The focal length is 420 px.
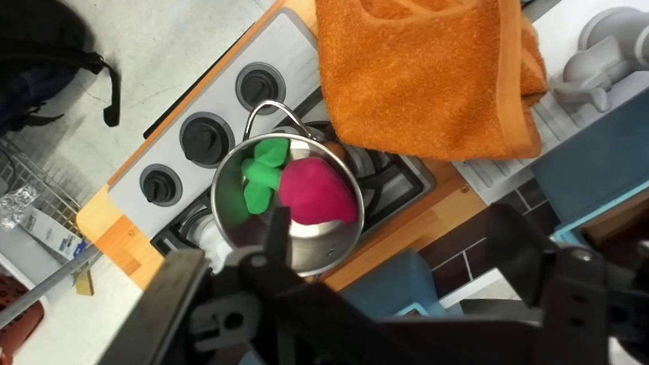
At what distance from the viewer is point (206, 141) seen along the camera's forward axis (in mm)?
407

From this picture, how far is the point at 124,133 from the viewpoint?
1.055 meters

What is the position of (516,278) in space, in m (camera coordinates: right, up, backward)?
(0.047, -0.023, -0.102)

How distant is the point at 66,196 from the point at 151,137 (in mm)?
862

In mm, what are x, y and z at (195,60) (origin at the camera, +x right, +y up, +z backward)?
(-289, 274, -942)

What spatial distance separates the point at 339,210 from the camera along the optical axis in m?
0.351

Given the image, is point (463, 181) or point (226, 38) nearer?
point (463, 181)

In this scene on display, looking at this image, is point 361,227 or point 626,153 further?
point 361,227

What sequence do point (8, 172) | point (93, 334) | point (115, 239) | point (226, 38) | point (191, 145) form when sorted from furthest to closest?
point (93, 334) > point (8, 172) > point (226, 38) > point (115, 239) > point (191, 145)

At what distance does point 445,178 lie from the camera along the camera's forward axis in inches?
15.22

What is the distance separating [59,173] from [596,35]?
48.75 inches

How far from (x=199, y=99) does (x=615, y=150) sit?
0.337m

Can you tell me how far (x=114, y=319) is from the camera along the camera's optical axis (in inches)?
50.29

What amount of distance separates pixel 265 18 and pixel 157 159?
0.183 metres

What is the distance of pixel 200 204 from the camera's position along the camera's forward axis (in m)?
0.437

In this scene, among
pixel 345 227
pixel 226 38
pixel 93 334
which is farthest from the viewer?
pixel 93 334

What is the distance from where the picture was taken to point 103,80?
3.329 ft

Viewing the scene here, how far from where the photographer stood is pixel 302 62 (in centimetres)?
37.4

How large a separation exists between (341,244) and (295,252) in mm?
50

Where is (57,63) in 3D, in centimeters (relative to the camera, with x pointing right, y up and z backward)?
(-57.9, 25.8, -91.1)

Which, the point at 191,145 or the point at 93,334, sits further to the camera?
the point at 93,334

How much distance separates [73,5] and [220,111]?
0.805 metres

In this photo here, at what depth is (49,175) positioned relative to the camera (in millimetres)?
1137
